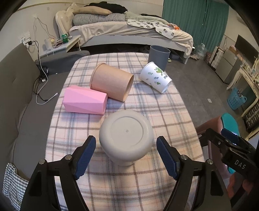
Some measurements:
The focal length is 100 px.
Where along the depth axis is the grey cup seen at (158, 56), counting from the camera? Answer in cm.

About 27.3 cm.

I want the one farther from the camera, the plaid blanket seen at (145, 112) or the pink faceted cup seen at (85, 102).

The plaid blanket.

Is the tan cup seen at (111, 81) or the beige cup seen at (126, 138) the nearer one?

The beige cup.

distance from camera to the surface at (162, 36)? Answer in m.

About 1.091 m.

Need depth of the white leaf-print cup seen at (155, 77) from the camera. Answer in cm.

About 25.7 cm.

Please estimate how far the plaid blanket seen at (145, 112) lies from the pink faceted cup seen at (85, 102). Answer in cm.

About 14.8 cm.

